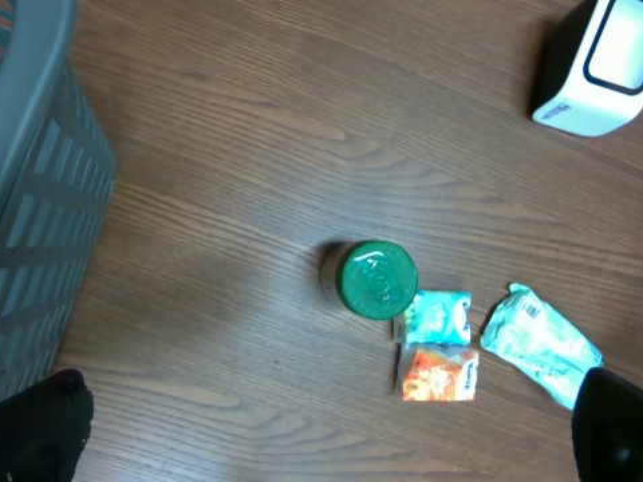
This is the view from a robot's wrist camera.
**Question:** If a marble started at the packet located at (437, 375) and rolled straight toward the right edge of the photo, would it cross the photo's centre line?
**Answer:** no

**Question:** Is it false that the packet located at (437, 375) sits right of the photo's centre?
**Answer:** no

